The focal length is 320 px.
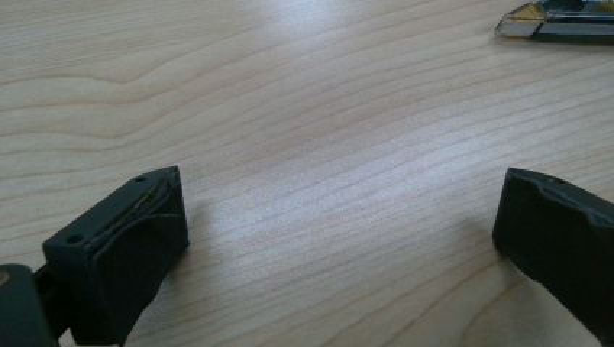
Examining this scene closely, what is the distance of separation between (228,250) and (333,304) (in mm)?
35

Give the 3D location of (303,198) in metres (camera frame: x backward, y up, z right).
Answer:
(-0.102, -0.008, -0.001)

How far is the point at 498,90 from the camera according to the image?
0.388ft

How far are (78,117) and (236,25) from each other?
0.07 meters

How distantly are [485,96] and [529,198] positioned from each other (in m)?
0.06

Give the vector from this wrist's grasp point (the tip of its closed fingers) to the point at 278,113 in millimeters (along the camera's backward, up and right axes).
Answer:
(-1, 29, -20)

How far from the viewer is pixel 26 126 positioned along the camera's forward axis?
11.4cm

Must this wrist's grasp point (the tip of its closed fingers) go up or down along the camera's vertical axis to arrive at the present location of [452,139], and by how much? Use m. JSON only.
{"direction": "up", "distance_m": 0.019}

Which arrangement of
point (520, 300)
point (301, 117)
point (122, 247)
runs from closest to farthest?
1. point (122, 247)
2. point (520, 300)
3. point (301, 117)

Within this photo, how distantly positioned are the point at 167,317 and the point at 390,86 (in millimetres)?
107

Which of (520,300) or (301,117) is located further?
(301,117)

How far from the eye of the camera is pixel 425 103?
0.381 feet

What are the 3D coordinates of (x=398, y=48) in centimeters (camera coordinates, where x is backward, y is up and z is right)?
(-12.7, 5.1, 3.7)

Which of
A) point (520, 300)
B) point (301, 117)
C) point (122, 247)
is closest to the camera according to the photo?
point (122, 247)

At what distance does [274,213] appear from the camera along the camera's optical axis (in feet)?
0.33

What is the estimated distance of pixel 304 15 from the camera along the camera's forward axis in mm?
135

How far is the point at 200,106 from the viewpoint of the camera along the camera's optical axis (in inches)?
4.59

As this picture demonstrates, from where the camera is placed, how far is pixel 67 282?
5.4 centimetres

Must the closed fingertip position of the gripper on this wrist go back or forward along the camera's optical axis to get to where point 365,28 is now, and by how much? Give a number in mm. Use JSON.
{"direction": "forward", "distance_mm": 18}

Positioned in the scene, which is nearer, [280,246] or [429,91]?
[280,246]

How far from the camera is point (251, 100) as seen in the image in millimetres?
117

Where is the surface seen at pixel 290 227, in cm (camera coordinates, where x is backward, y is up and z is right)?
(-9.8, -1.7, -0.5)

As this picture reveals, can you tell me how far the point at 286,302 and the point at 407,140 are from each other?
0.07m

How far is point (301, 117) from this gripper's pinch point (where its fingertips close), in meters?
0.03

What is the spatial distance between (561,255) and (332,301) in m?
0.06

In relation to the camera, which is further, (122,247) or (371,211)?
(371,211)

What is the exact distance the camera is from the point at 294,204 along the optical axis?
0.332 ft
